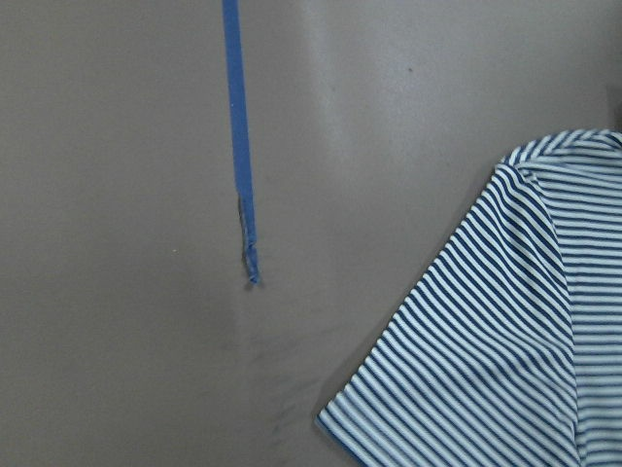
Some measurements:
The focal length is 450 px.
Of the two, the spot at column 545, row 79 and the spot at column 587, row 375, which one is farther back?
spot at column 545, row 79
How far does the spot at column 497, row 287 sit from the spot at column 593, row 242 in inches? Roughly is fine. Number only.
3
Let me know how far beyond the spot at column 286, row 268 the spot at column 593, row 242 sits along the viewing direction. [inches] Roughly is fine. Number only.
2
